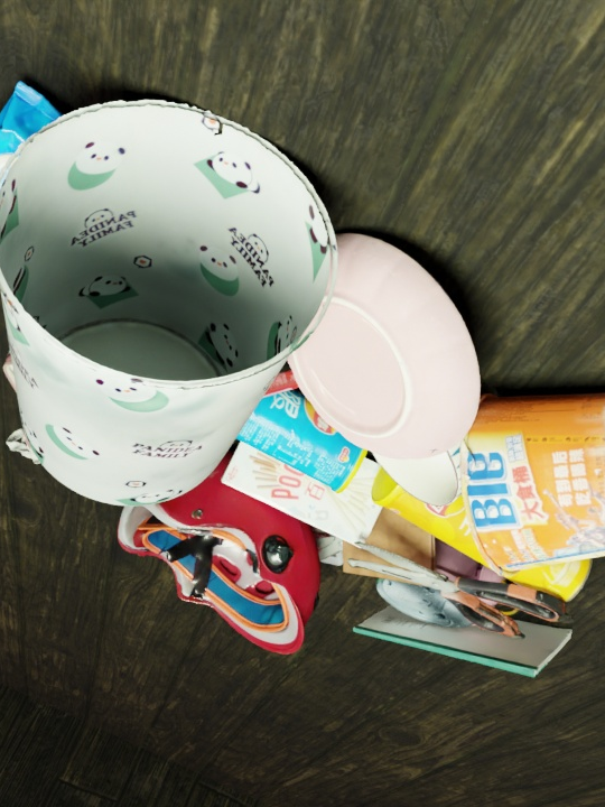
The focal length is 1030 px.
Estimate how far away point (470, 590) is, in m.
1.007
